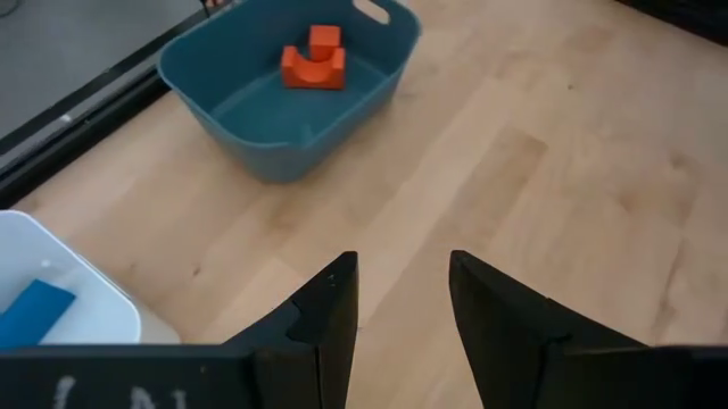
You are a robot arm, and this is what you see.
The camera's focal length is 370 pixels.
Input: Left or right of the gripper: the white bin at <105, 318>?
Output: Pretty sure it's left.
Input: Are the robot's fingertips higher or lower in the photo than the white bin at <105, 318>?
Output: The robot's fingertips are higher in the photo.
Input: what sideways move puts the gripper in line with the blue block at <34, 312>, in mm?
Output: 248 millimetres to the left, more or less.
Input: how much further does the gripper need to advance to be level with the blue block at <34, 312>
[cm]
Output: It's 12.2 centimetres.
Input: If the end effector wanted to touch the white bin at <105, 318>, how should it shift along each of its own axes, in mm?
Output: Go 207 millimetres to the left, 116 millimetres down and 132 millimetres forward.
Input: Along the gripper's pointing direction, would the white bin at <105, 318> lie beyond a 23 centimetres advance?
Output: Nope
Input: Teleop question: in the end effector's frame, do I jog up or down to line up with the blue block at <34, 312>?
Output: Move down.
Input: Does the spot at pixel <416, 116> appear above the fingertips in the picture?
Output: Yep.
